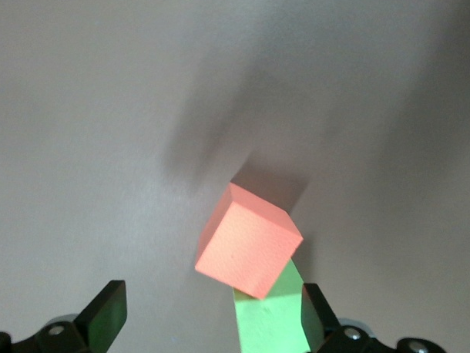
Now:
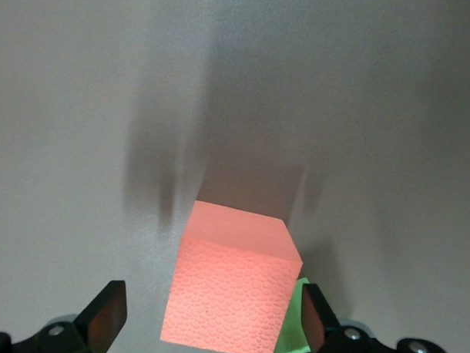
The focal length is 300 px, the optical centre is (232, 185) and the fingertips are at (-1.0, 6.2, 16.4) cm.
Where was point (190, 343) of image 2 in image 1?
[214, 276]
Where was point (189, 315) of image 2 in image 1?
[220, 256]
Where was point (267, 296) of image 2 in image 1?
[274, 254]
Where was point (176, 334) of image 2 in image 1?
[206, 268]
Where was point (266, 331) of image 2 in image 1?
[266, 278]
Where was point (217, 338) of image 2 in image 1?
[233, 276]
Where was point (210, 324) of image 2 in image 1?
[232, 265]
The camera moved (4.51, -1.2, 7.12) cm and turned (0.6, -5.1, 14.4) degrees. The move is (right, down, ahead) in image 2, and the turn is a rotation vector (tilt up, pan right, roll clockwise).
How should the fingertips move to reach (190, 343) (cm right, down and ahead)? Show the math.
Same point in image 1: (214, 276)
Lens distortion: small
Without the rotation = (214, 276) rotated by (-0.6, 5.1, -14.4) degrees = (264, 278)
Shift in x = 264 - 190 = 74 px
Pixels from centre = 264 - 232 = 32 px
Depth = (focal length * move right - pixels from centre * move ahead) / shift = (300 * 4.51 - 32 * 7.12) / 74 = (1353 - 227.84) / 74 = 1125.16 / 74 = 15.2 cm
Right of the camera = (x - centre x) * depth / focal length = (190 - 232) * 15.2 / 300 = -2.1 cm
Down from the camera = (y - centre y) * depth / focal length = (343 - 185) * 15.2 / 300 = 8.0 cm
Offset = (right, down, depth) - fingertips = (-2.1, 8.0, 15.2) - (-1.0, 6.2, 16.4) = (-1.1, 1.8, -1.2) cm
Between the fingers? maybe
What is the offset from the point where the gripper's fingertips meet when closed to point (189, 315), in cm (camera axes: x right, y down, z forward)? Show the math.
Same point in image 1: (220, 256)
Lens distortion: small
Without the rotation = (220, 256) rotated by (-0.6, 5.1, -14.4) degrees = (265, 257)
Shift in x = 265 - 189 = 76 px
Pixels from centre = 265 - 232 = 33 px
Depth = (focal length * move right - pixels from centre * move ahead) / shift = (300 * 4.51 - 33 * 7.12) / 76 = (1353 - 234.96) / 76 = 1118.04 / 76 = 14.7 cm
Right of the camera = (x - centre x) * depth / focal length = (189 - 232) * 14.7 / 300 = -2.1 cm
Down from the camera = (y - centre y) * depth / focal length = (315 - 185) * 14.7 / 300 = 6.4 cm
Offset = (right, down, depth) - fingertips = (-2.1, 6.4, 14.7) - (-1.0, 6.2, 16.4) = (-1.1, 0.2, -1.7) cm
Between the fingers? yes
